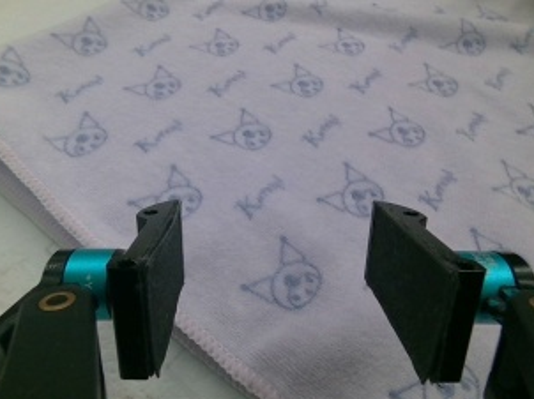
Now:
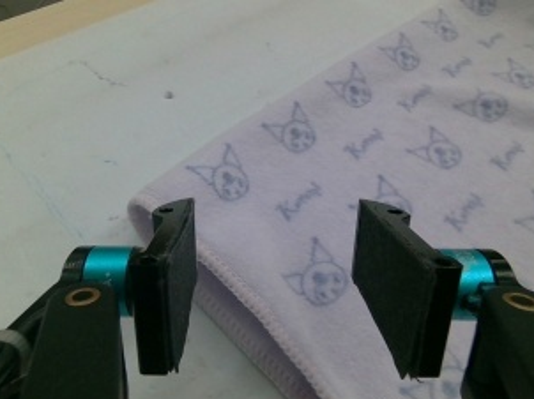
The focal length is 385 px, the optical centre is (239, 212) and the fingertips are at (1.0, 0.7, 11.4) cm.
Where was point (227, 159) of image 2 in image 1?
[6, 56]
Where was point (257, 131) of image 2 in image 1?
[46, 39]
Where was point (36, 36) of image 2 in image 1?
out of view
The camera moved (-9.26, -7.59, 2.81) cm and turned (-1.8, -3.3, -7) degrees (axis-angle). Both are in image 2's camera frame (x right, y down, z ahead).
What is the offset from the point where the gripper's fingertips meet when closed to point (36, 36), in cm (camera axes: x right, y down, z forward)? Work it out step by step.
In image 1: out of view, so can't triangulate
Estimated depth ≈ 26.5 cm
Right of the camera ≈ -14.1 cm
Down from the camera ≈ -12.3 cm
From the fingertips = (right, down, depth) - fingertips = (-14.1, -12.3, 26.5) - (1.0, 0.7, 11.4) = (-15.1, -13.0, 15.1) cm
Between the fingers? no
